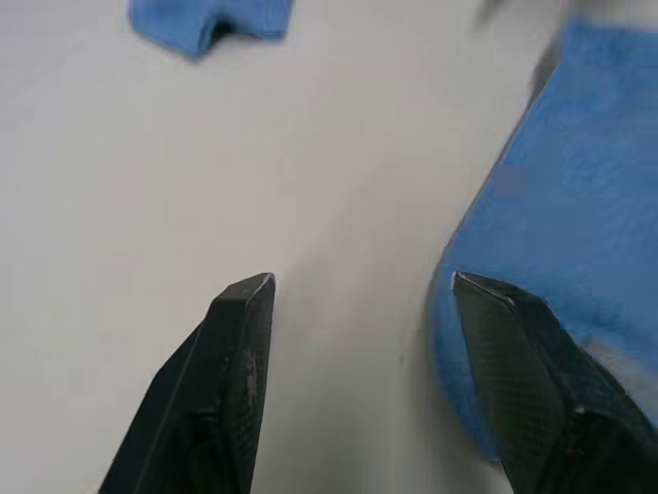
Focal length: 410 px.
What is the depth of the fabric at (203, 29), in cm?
24.4
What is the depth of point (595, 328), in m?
0.113
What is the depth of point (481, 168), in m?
0.156
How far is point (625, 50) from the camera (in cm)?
17.7
